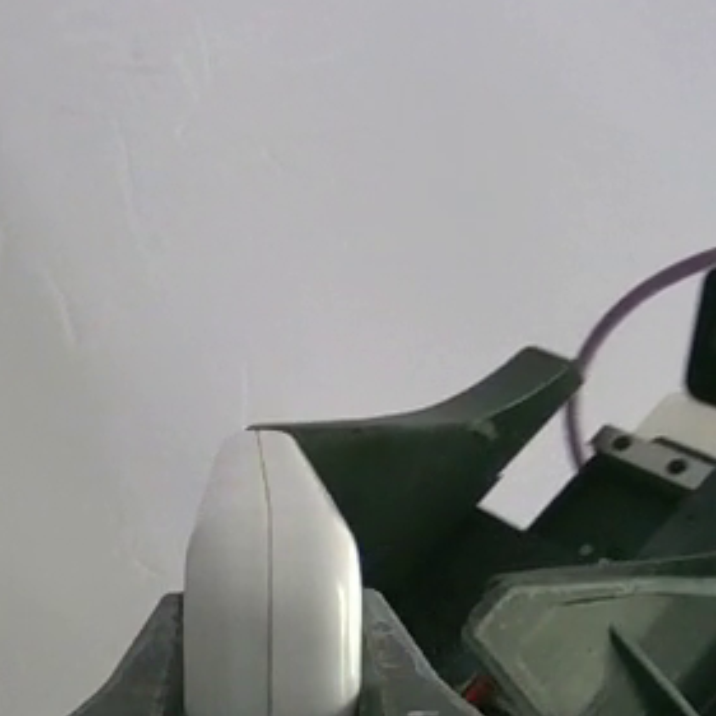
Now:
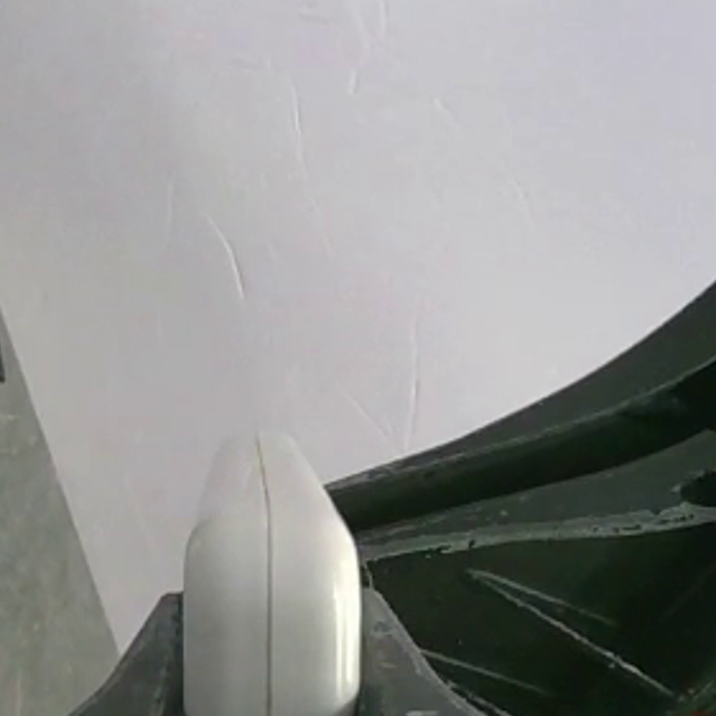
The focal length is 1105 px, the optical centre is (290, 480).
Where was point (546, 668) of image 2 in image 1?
hidden
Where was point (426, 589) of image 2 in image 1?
hidden
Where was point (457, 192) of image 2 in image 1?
[284, 239]
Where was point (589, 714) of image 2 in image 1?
out of view
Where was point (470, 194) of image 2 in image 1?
[297, 242]
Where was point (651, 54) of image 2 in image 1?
[464, 110]
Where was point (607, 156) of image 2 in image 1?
[427, 206]
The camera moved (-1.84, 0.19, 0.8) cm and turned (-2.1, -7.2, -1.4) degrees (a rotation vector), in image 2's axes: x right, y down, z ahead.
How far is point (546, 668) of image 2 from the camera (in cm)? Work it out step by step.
Match in image 1: hidden, so can't triangulate
Depth by eye ≈ 22.0 cm
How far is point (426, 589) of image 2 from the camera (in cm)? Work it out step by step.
Match in image 1: hidden, so can't triangulate
Depth by eye ≈ 20.6 cm
